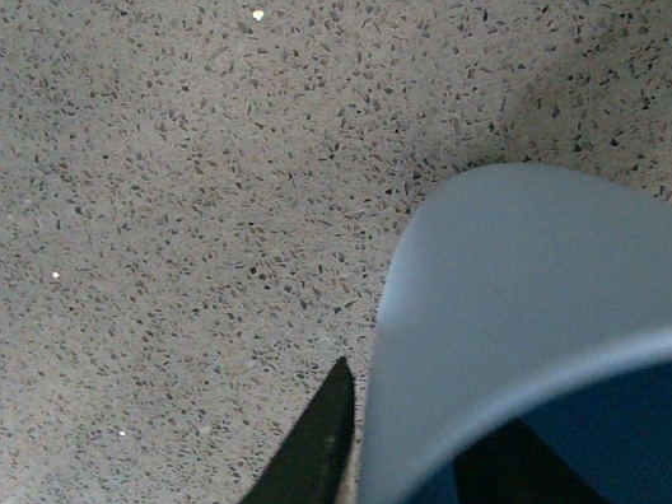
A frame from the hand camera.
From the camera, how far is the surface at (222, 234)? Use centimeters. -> 17.9 cm
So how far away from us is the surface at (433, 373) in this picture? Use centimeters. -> 7.0 cm
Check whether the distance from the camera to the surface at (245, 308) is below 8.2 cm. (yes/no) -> no
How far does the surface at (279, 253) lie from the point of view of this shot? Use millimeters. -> 175 mm
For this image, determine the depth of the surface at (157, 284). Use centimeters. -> 18.8 cm
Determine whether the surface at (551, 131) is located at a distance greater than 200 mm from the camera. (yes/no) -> no
